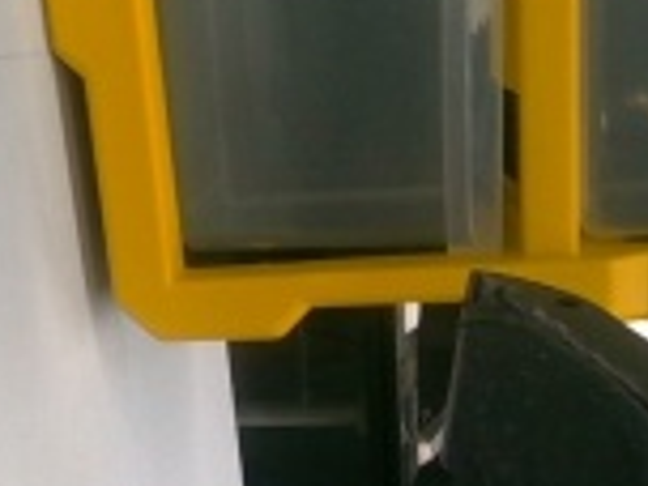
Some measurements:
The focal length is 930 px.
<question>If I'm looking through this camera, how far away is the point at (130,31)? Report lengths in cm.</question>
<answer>22.1 cm</answer>
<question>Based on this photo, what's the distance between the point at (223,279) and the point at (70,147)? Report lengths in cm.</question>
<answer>5.3 cm</answer>
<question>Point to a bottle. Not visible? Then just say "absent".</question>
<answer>absent</answer>
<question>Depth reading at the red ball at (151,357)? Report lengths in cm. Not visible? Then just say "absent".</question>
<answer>absent</answer>
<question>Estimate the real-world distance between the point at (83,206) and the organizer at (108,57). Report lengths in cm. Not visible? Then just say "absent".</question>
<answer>4.2 cm</answer>
